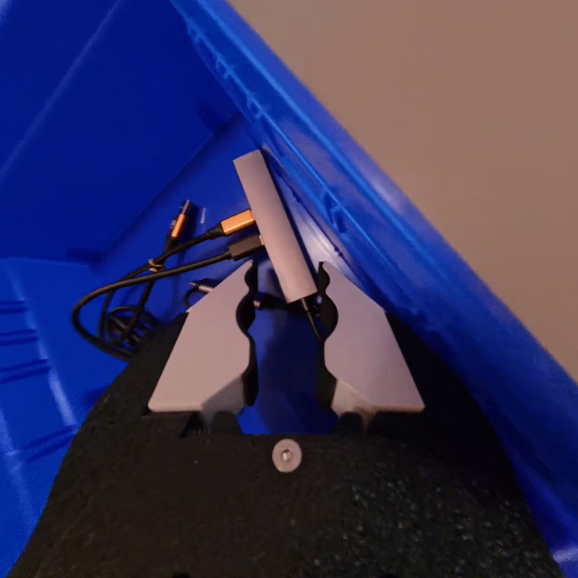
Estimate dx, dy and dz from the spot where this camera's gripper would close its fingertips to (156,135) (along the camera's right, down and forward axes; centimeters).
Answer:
(-8.9, -8.8, 1.0)

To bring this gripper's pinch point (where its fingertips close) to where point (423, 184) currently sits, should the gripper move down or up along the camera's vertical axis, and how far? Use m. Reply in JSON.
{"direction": "up", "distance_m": 0.046}

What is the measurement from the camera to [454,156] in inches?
5.34

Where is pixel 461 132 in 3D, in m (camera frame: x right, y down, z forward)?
(0.096, -0.087, 0.134)

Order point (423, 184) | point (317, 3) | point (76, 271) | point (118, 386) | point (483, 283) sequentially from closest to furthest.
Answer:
point (483, 283) → point (118, 386) → point (423, 184) → point (317, 3) → point (76, 271)

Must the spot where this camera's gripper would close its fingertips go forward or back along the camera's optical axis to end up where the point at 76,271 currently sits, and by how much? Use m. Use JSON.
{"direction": "forward", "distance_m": 0.055}

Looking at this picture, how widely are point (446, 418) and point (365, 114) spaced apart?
0.167 m

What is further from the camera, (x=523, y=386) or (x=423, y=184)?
(x=423, y=184)

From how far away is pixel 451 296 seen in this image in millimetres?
51

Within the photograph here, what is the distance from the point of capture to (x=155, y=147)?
0.168 meters

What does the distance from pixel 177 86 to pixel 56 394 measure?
0.668ft

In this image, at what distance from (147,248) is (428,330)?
210mm

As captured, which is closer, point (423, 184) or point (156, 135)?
point (423, 184)

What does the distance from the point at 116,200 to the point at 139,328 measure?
100mm

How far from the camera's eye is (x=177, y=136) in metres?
0.170

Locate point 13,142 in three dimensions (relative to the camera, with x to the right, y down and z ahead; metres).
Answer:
(-0.146, -0.078, 0.128)

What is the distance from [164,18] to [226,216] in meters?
0.100

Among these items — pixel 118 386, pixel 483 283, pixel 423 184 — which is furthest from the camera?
pixel 423 184

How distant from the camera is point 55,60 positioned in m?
0.114

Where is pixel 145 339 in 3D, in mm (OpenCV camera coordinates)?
(-101, 35, 170)

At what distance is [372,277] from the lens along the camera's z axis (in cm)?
10.6

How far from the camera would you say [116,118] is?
0.144m

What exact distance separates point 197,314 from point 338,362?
5.5 cm

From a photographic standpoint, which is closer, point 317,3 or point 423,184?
point 423,184

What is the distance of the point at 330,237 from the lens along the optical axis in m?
0.149

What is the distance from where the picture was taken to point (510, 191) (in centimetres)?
12.7

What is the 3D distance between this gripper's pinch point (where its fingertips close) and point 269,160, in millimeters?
74
